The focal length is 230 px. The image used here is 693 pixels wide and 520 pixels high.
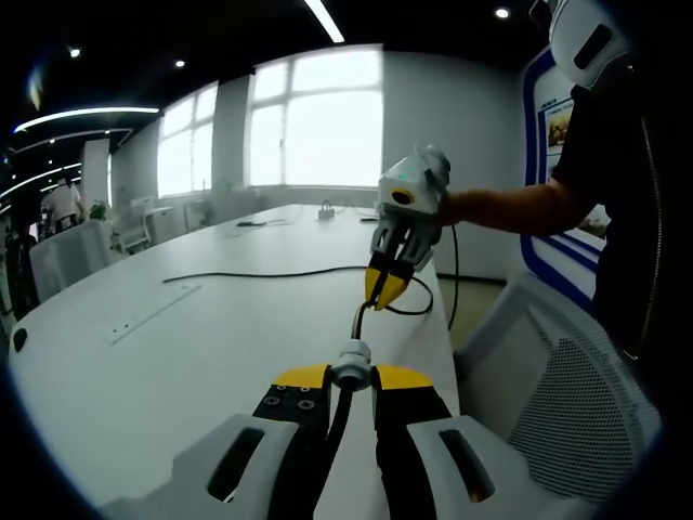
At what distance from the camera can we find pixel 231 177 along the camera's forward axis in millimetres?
2683

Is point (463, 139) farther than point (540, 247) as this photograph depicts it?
Yes

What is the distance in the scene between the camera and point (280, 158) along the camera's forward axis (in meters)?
2.503

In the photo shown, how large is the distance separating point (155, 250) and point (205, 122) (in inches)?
122.00

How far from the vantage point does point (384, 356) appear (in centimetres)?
31.8

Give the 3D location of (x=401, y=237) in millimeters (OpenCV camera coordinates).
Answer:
(67, -32, 298)

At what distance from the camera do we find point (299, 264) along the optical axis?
65.4 cm

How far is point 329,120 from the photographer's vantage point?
220.9 centimetres

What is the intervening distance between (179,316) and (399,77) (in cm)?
267.7

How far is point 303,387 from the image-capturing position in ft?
0.272

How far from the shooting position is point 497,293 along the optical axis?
7.230 feet

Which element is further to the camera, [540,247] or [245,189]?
[245,189]

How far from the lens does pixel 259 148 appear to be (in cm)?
253.0

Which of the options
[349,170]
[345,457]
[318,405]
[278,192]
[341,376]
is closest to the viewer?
[318,405]

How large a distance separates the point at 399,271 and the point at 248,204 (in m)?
2.829

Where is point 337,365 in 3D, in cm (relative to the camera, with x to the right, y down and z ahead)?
(-0.7, 5.5, 11.3)

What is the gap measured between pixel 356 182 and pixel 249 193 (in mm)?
1371
